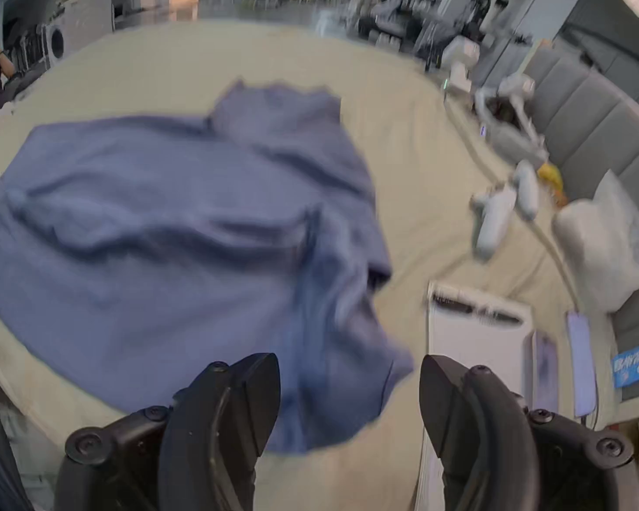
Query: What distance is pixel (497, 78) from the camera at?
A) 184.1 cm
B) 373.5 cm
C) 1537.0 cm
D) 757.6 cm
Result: A)
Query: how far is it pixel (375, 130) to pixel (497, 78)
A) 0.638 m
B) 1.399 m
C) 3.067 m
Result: C)
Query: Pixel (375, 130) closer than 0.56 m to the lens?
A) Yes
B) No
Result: A)
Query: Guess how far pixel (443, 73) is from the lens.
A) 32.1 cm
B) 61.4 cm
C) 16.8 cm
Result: B)
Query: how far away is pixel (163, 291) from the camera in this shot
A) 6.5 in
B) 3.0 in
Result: A)
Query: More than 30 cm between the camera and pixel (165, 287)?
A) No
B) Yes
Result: A)
